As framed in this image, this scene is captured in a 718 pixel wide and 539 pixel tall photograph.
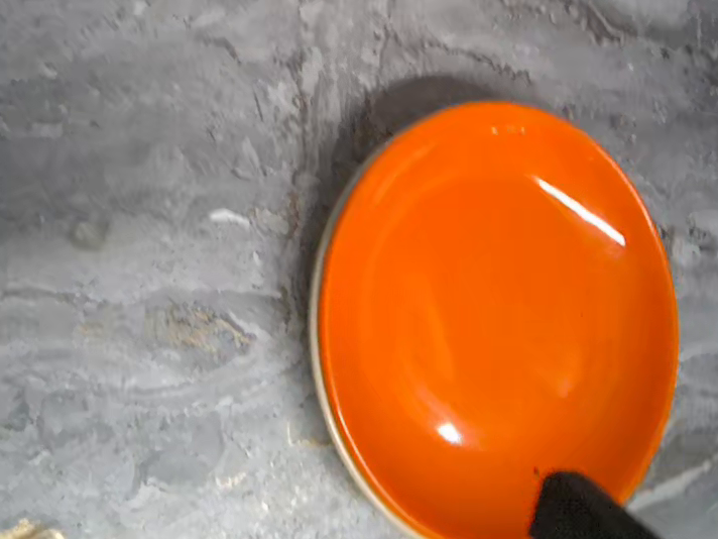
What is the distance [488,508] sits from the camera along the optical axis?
0.930ft

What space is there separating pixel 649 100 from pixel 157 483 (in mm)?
270

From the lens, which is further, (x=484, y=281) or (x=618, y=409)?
(x=618, y=409)

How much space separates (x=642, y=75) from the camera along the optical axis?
0.342m

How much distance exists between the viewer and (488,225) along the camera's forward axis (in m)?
0.291

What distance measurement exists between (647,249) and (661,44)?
0.336 feet

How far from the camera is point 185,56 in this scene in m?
0.236

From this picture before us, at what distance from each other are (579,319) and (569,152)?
0.215ft

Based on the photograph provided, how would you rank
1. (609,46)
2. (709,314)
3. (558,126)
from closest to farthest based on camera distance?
(558,126) < (609,46) < (709,314)

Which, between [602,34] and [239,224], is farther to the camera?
[602,34]

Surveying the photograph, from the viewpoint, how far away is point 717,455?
1.169ft

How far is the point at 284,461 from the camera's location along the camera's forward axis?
25.8 centimetres

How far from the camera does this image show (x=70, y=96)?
0.217 meters

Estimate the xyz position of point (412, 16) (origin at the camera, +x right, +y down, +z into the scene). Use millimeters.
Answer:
(22, -100, 284)

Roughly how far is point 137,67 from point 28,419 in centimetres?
11.7

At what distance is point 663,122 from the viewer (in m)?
0.347

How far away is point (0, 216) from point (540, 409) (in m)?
0.219

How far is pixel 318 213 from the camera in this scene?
0.867 feet

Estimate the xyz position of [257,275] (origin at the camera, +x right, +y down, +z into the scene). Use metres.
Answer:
(-0.038, 0.001, 0.252)

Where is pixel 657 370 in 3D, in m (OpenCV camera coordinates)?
(0.114, 0.033, 0.313)

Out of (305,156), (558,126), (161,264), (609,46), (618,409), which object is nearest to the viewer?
(161,264)

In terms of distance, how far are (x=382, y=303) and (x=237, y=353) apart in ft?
0.191

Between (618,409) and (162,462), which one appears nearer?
(162,462)
